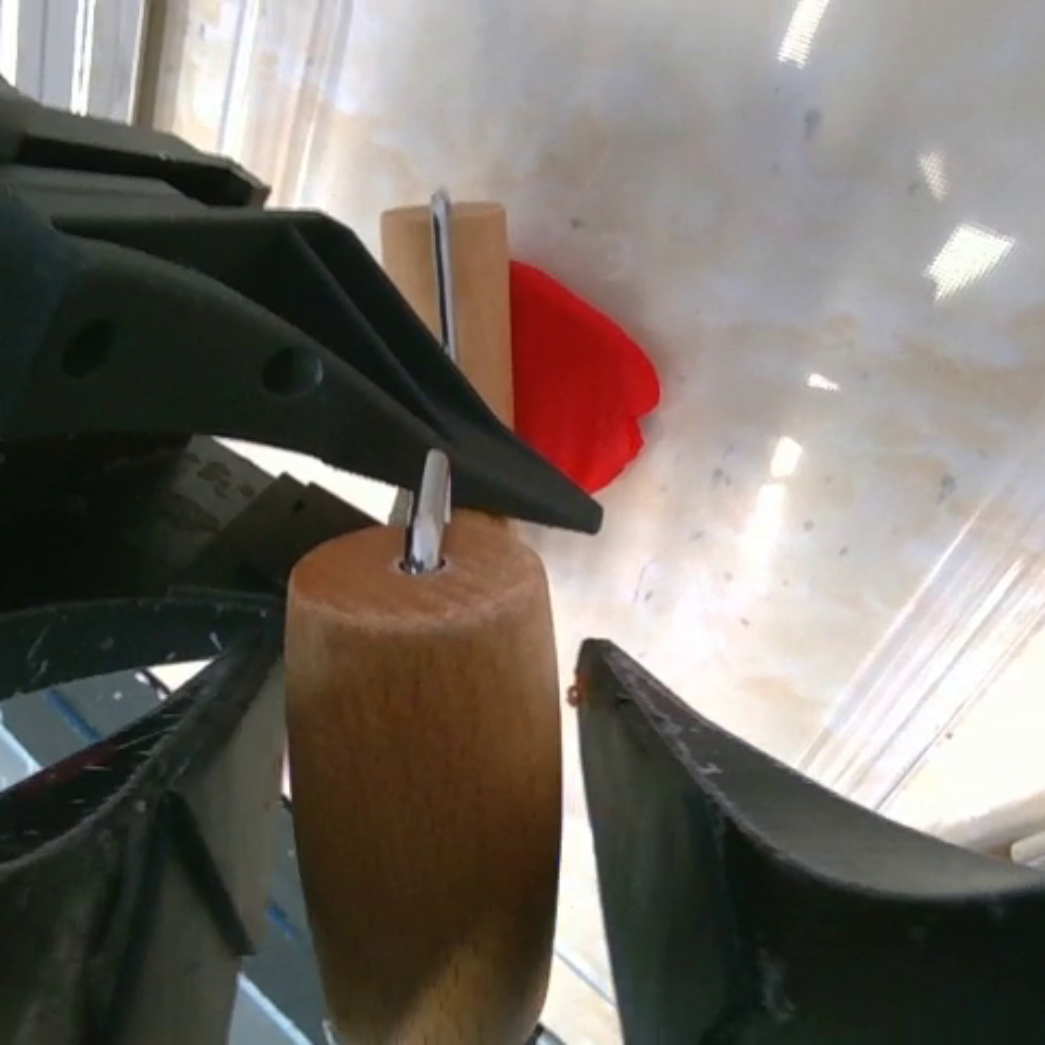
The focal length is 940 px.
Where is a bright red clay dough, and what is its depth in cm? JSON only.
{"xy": [588, 386], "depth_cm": 24.4}
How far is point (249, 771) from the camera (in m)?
0.134
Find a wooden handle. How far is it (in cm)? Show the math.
Position in the image: (421, 673)
Endpoints: (293, 791), (560, 779)
Apparent size = √((560 - 293)² + (791 - 779)²) = 267 px
Actual size ≈ 3.3 cm
Depth = focal length · actual size / apparent size = 940 · 3.3 / 267 = 11.6 cm
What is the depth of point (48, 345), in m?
0.095
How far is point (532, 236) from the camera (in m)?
0.249
